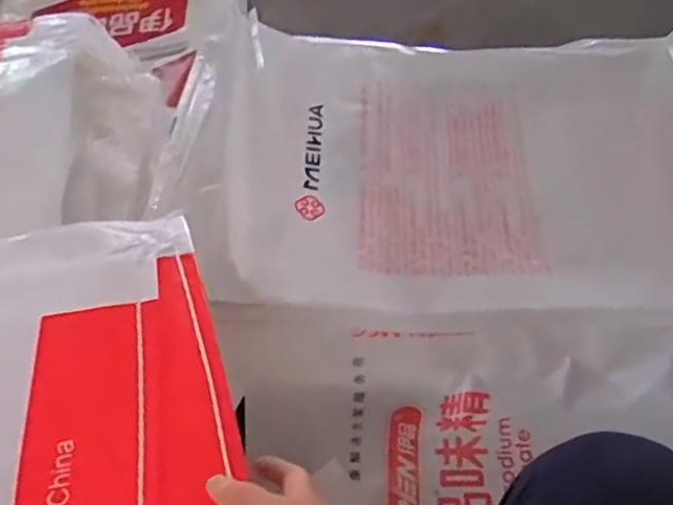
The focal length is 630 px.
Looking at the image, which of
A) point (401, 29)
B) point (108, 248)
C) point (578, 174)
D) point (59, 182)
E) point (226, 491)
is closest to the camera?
point (226, 491)

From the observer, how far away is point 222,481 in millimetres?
457

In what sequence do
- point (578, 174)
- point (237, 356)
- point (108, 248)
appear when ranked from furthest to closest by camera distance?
point (578, 174), point (237, 356), point (108, 248)

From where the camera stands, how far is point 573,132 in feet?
3.466

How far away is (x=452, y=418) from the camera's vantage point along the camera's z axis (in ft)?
2.843

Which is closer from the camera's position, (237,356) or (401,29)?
(237,356)

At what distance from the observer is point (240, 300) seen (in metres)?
0.814

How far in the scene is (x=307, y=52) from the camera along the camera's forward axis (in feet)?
3.547

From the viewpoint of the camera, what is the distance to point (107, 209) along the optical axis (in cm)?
77.5

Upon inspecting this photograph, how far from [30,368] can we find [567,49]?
101.5cm

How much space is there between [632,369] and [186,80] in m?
0.828

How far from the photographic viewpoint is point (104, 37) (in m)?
0.882

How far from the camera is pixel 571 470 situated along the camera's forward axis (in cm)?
43.0

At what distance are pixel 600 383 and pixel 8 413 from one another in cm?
71.3

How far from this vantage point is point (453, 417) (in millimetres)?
866

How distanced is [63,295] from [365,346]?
1.316 feet

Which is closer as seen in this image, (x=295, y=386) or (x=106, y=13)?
(x=295, y=386)

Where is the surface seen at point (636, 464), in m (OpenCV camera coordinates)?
(0.206, 0.145, 0.410)

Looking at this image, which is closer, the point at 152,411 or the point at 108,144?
the point at 152,411

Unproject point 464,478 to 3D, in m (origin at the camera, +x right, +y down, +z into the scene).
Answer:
(0.178, 0.314, 0.854)

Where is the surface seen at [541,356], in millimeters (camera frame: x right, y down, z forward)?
(288, 146, 861)

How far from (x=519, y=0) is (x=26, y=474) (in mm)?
1445

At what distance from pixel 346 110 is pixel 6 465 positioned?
0.739m
